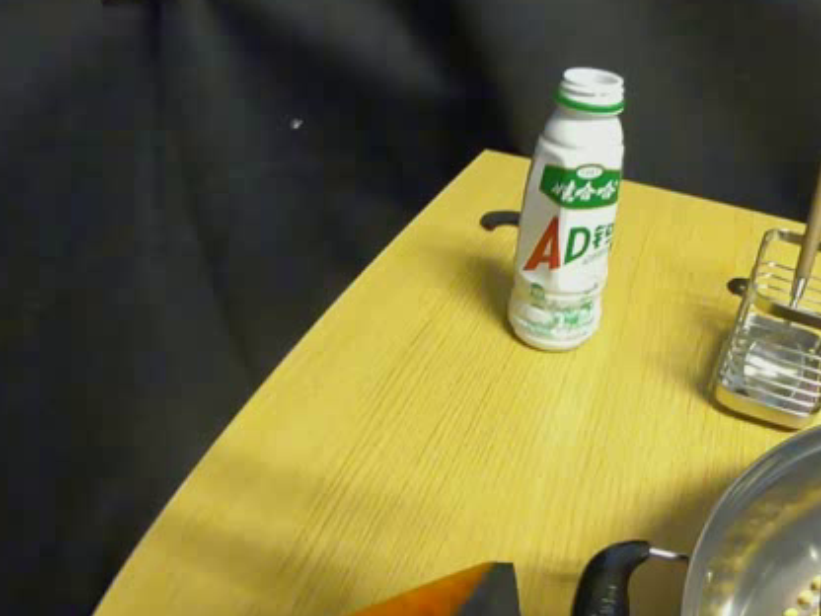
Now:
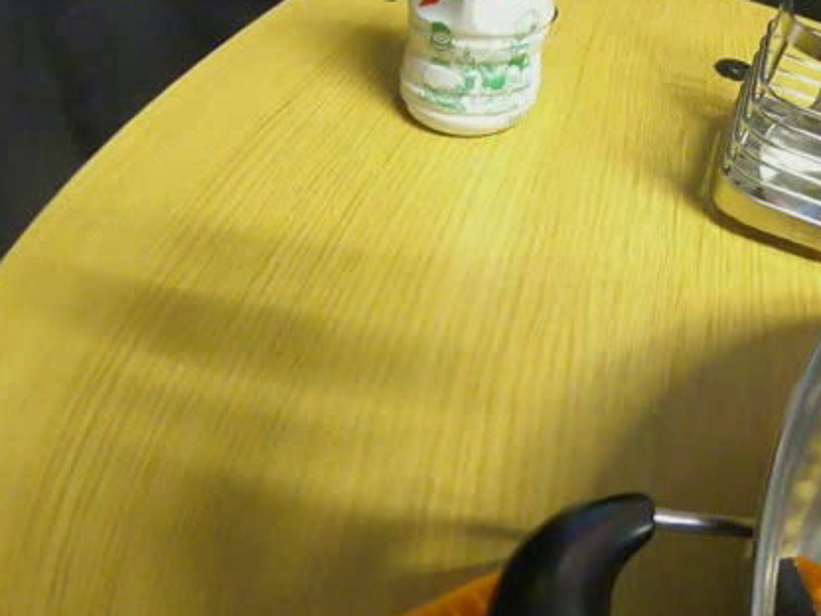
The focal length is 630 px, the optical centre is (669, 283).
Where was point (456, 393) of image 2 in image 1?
[553, 513]
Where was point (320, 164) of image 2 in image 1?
[459, 370]
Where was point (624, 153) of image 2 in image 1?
[658, 361]
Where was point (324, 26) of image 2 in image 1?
[445, 253]
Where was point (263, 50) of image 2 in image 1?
[403, 273]
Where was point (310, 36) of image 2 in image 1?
[436, 262]
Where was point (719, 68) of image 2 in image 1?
[729, 286]
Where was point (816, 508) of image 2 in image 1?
[758, 581]
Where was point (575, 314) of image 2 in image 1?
[622, 470]
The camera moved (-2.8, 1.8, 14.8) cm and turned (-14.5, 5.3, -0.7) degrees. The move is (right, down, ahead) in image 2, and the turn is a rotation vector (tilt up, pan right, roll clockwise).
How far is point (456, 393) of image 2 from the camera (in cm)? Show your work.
Match in image 1: (553, 513)
Lens distortion: too large to triangulate
Depth ≈ 17.7 cm
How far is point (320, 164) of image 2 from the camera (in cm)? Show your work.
Match in image 1: (459, 370)
Lens distortion: too large to triangulate
Depth ≈ 22.0 cm
